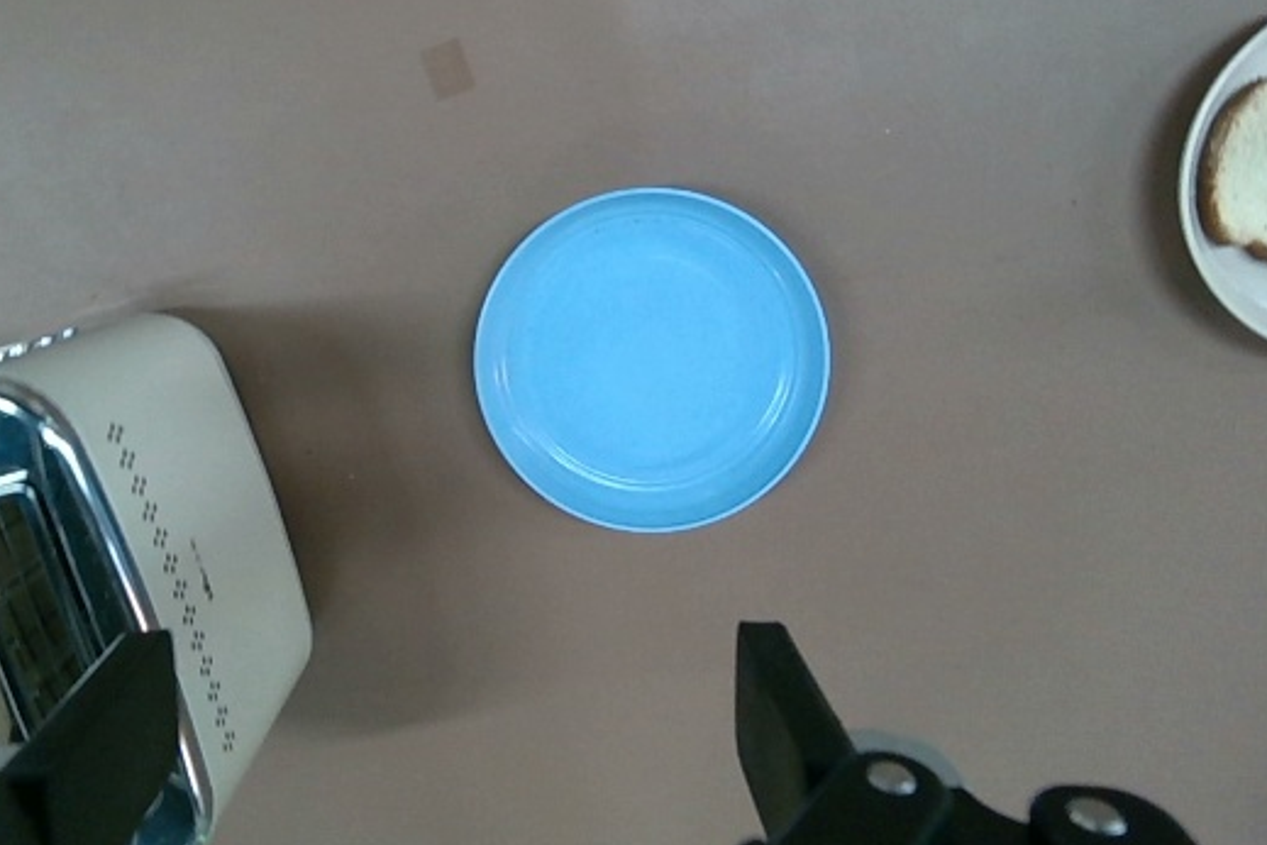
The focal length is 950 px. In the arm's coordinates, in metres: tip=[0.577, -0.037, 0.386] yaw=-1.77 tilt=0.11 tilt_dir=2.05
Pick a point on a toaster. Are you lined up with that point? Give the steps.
Toaster: at (211, 499)
Where the gripper would land: (562, 290)
Error right in the picture ~ -0.181 m
Error up in the picture ~ -0.095 m
Picture right, in the arm's axes = (cos(yaw), sin(yaw)) = (cos(-1.77), sin(-1.77)) = (-0.198, -0.980)
Picture up, in the arm's axes = (-sin(yaw), cos(yaw)) = (0.980, -0.198)
Move = error right * picture right + error up * picture up = -0.181 * (-0.198, -0.980) + (-0.095) * (0.980, -0.198) = (-0.057, 0.196) m
Target = tip + move = (0.577, -0.037) + (-0.057, 0.196) = (0.520, 0.159) m
Length of the move = sqrt((-0.057)**2 + 0.196**2) = 0.204 m
Lined up (within 0.02 m)? 0.204 >= 0.02, so no
